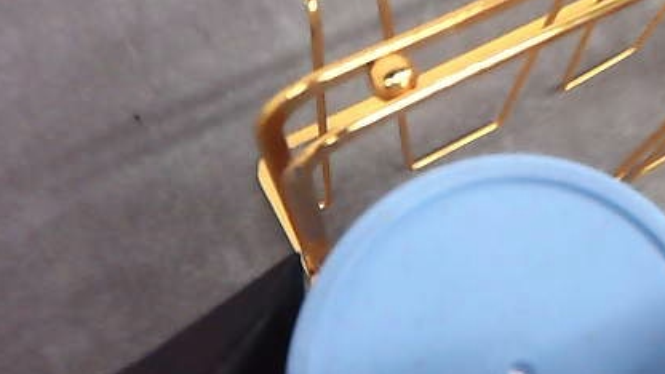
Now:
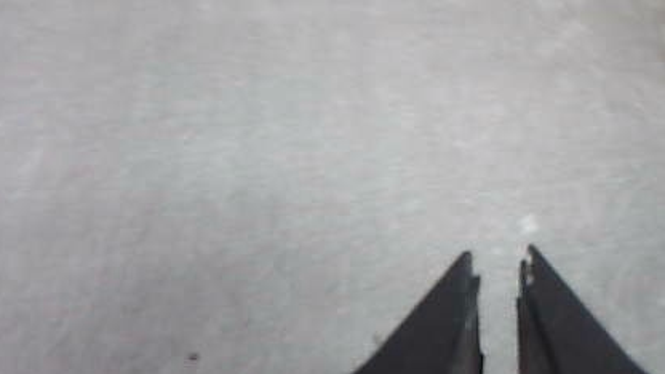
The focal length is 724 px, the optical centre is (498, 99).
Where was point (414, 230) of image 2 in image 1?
out of view
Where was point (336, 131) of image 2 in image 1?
out of view
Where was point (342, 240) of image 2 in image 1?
out of view
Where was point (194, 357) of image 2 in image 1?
out of view
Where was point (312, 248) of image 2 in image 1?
out of view
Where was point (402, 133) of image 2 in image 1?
out of view
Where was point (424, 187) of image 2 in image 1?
out of view
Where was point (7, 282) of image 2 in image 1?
out of view
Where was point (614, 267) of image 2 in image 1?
out of view
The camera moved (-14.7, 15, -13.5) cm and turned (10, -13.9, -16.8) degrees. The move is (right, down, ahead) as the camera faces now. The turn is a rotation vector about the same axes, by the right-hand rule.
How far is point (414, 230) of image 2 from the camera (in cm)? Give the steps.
Match in image 1: out of view, so can't triangulate
Estimated depth ~ 33.4 cm
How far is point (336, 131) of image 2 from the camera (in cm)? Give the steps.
Match in image 1: out of view, so can't triangulate
Estimated depth ~ 35.9 cm
